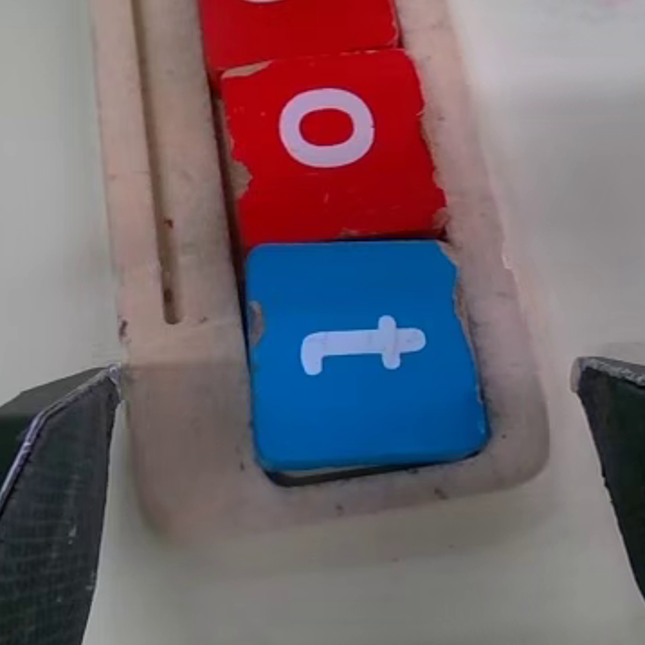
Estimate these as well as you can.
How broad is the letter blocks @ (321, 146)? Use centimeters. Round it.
3 cm.
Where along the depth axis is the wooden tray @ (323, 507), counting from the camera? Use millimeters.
101 mm.
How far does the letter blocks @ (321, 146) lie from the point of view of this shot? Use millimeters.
107 mm.
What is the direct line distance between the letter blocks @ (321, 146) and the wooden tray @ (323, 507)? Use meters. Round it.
0.05 m.
